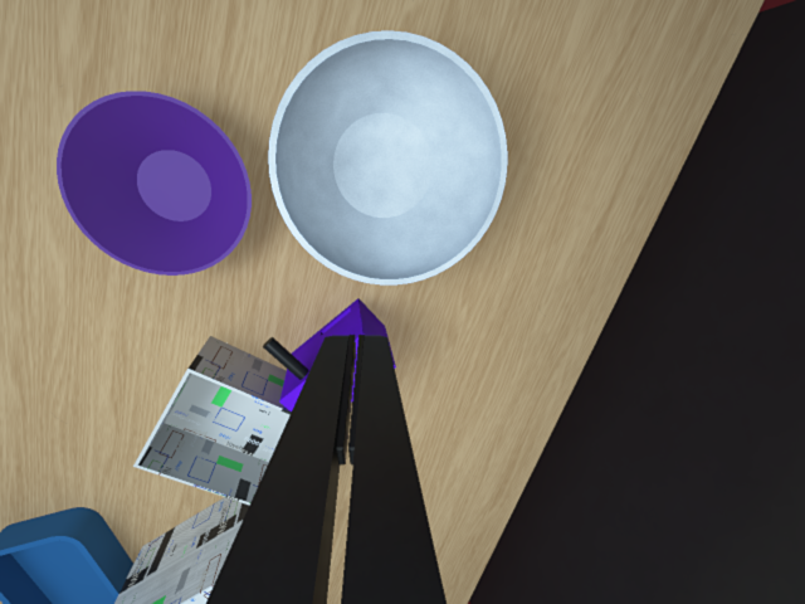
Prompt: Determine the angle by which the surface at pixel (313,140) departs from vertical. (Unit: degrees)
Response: 41

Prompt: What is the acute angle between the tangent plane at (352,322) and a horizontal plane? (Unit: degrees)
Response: 90

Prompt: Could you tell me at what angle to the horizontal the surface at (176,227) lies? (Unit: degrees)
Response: 41

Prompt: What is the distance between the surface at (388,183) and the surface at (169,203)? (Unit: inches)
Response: 6

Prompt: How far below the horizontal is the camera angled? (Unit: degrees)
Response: 68

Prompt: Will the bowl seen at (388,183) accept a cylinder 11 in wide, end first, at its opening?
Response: nope

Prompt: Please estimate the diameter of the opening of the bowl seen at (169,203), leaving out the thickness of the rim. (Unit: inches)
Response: 4

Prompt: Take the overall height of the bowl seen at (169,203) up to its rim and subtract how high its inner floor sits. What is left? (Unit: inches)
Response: 1

